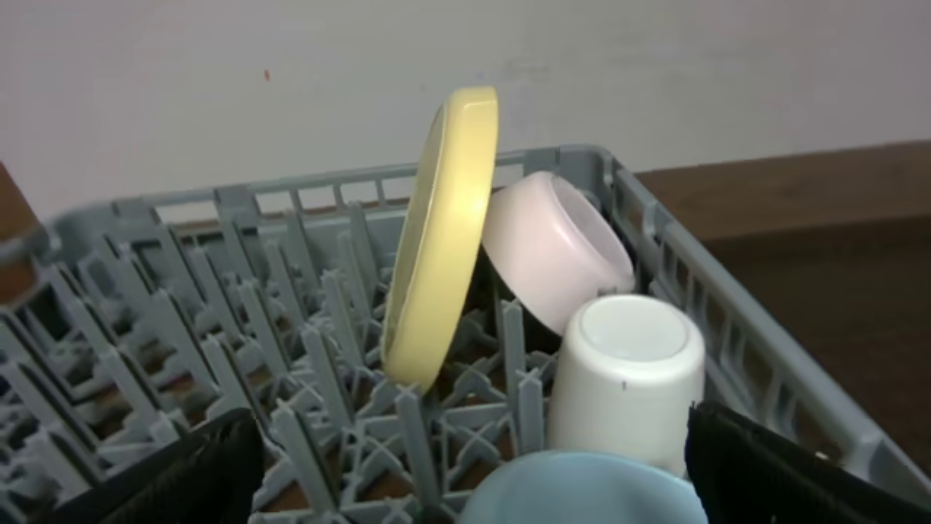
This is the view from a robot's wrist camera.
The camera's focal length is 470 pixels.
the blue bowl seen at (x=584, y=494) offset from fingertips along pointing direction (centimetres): 3
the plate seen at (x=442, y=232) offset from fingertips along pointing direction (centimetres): 11
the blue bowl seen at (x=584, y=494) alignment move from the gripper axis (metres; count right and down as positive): +0.04, +0.06
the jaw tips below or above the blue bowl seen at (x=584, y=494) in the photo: above
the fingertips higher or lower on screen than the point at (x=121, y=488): higher
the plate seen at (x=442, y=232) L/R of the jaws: left
